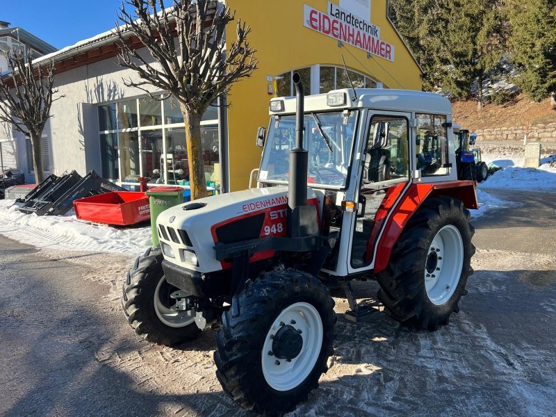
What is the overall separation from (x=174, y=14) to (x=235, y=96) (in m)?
2.36

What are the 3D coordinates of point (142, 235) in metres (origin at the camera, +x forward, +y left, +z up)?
(7.88, 2.63, -0.53)

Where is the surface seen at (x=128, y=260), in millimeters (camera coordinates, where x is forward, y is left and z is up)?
(6484, 2382, -827)

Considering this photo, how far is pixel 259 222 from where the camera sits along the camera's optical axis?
3.11m

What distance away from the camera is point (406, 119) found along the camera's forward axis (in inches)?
152

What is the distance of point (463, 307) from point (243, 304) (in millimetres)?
3044

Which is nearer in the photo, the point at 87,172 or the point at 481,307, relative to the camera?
the point at 481,307

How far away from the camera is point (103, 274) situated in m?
5.84

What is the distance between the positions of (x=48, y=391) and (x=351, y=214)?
2.72 m

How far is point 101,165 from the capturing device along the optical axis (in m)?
13.4

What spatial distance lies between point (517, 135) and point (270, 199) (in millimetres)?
30112

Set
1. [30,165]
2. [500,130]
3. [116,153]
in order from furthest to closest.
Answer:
[500,130] > [30,165] > [116,153]

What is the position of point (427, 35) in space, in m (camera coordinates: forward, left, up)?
(33.81, -12.42, 14.39)

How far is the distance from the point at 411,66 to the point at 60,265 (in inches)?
528

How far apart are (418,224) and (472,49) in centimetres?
3285

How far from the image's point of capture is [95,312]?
4.50m

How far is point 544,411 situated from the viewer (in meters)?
2.74

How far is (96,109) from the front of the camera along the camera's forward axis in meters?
13.1

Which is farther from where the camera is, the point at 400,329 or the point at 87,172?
the point at 87,172

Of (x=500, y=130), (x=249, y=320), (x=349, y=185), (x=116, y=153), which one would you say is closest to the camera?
(x=249, y=320)

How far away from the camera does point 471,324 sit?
410 cm

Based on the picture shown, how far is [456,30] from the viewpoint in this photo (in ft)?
103

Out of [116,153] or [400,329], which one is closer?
[400,329]
